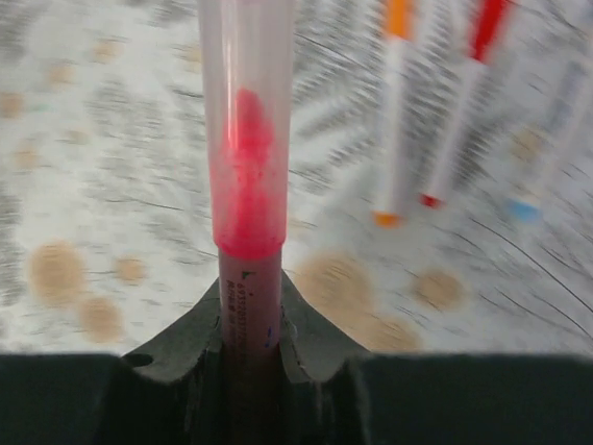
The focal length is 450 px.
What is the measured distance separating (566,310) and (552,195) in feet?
0.179

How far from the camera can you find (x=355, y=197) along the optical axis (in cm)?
24.0

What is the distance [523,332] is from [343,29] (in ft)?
0.580

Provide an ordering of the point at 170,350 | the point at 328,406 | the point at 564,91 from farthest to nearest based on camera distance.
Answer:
the point at 564,91 > the point at 170,350 > the point at 328,406

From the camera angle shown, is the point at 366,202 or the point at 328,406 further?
the point at 366,202

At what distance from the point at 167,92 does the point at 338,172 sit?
0.363 feet

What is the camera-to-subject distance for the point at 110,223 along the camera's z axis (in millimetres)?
266

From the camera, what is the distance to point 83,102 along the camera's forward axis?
26.8 centimetres

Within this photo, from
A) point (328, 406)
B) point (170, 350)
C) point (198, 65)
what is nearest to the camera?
point (328, 406)

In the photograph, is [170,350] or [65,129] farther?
[65,129]

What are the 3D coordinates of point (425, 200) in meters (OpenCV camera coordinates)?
(0.064, -0.011, 0.231)

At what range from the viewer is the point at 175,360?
0.240 ft

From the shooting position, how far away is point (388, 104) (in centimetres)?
22.8

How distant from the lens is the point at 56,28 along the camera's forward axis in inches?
10.64

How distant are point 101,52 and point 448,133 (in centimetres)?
20.6

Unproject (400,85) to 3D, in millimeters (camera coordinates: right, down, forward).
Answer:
(51, -68, 228)

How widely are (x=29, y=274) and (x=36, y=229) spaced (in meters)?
0.030

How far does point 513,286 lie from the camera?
0.227 meters

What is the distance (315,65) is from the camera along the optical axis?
24.2 cm

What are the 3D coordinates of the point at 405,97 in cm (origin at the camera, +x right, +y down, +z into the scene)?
(5.4, -6.3, 23.2)

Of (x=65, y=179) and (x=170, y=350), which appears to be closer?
(x=170, y=350)

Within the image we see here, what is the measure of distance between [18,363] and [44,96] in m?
0.293

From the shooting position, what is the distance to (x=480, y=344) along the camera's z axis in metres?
0.230
